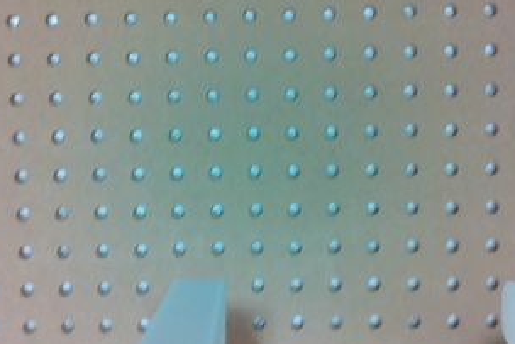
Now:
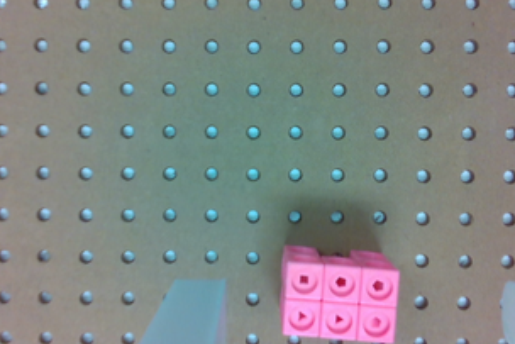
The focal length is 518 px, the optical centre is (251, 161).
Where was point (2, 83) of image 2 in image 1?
out of view
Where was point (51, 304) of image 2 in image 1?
out of view
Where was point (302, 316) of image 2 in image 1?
out of view
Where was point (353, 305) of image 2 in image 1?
out of view
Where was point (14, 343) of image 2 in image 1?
out of view
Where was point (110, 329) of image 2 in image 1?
out of view
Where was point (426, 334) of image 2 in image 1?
out of view
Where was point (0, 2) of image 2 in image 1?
out of view
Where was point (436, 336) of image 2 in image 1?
out of view
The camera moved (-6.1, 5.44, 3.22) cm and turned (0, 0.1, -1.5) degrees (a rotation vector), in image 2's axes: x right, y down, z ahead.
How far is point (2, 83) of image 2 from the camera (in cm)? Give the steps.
Same point in image 1: out of view, so can't triangulate
Estimated depth: about 30.3 cm
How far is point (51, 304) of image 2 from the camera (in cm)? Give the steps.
Same point in image 1: out of view, so can't triangulate
Estimated depth: about 30.9 cm
